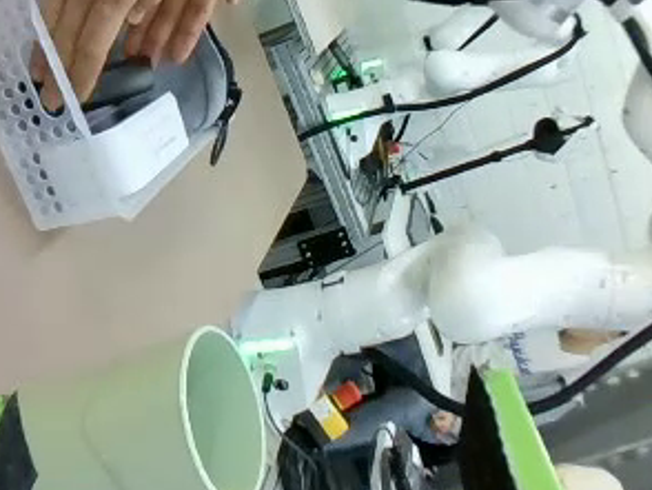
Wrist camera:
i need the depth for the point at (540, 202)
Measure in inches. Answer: About 156.7 inches.
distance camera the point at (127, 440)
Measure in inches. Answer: About 13.4 inches.
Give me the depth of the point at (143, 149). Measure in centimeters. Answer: About 55.2 centimeters.
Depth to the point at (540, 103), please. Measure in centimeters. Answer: About 363.5 centimeters.
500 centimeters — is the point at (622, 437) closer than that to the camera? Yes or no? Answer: Yes.
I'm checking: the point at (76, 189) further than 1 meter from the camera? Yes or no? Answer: No.
